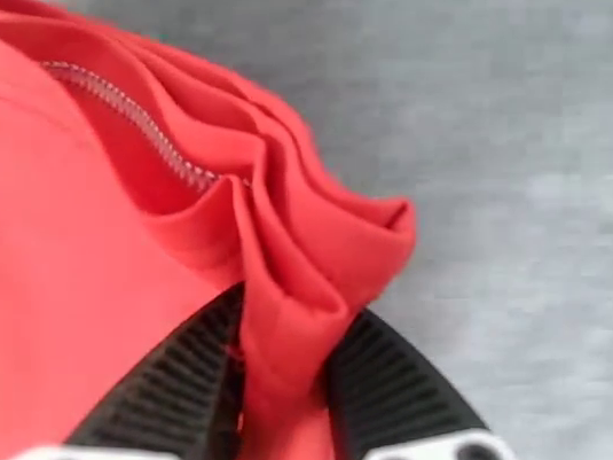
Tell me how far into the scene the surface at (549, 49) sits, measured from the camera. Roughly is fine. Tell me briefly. Looking through the camera, the surface at (549, 49) is about 0.15 meters away.
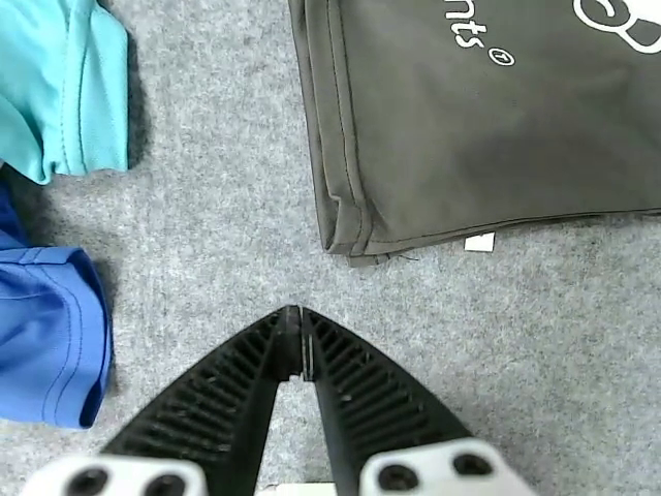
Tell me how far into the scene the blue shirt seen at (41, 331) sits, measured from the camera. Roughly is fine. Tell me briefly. Looking through the camera, the blue shirt seen at (41, 331) is about 0.23 meters away.
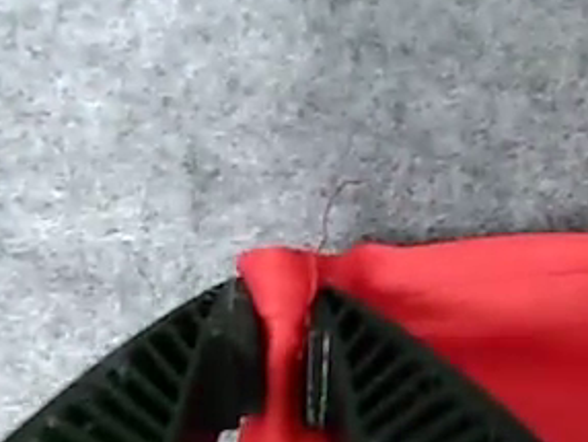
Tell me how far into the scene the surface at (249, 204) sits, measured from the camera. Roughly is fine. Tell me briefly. Looking through the camera, the surface at (249, 204) is about 0.14 meters away.
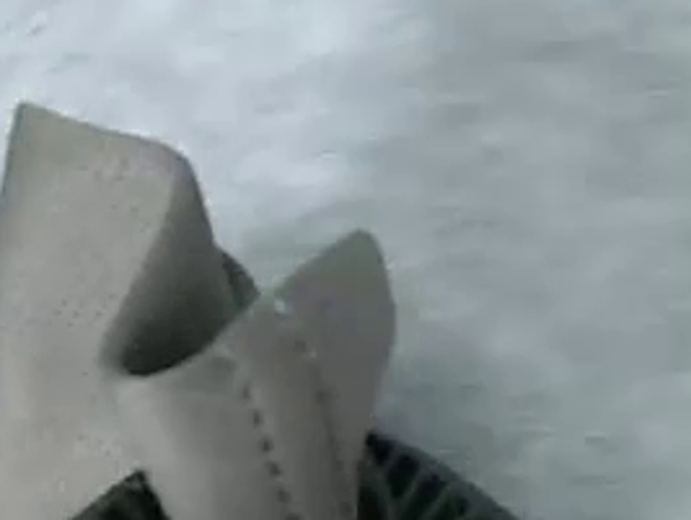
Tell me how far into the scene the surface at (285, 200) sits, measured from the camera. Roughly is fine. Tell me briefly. Looking through the camera, the surface at (285, 200) is about 0.20 meters away.
